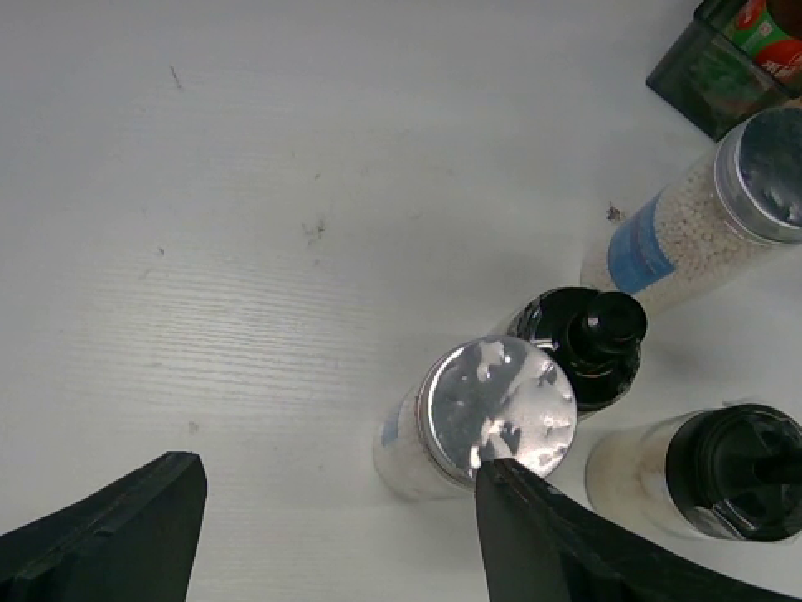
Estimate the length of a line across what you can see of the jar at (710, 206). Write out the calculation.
Physical size ≈ 5.2 cm
Edges: (684, 176), (758, 263)
Size in pixels = √((758 − 684)² + (263 − 176)²) = 114 px
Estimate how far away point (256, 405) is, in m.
0.373
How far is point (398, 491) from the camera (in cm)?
36.6
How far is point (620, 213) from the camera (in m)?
0.420
